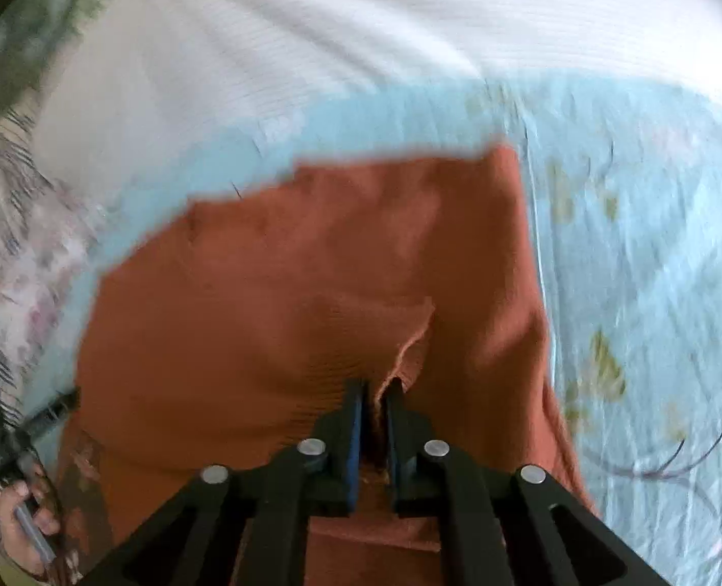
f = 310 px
Of point (431, 303) and point (557, 433), which sits deeper in the scene? Point (431, 303)
Measure how far point (536, 136) and point (331, 192) are from each other. Answer in inches. Roughly is fine. Write numbers in words. Seven inches
How far does point (215, 188) lie from the point of view of this shot, in inches? Roughly is fine. Write numbers in words. Thirteen inches
What distance separates point (402, 234) from point (557, 433), in inches? Roughly is fine. Write numbers in words. Five inches
Is point (402, 234) more than 20 inches from where the picture was taken? Reply YES or NO. NO
From this vantage point, how far off is point (331, 192), in inches? Roughly is fine. Write numbers in words. Nine inches
Looking at this photo, what's the depth of point (536, 136), in inches? Roughly is fine. Write numbers in words. Eight inches
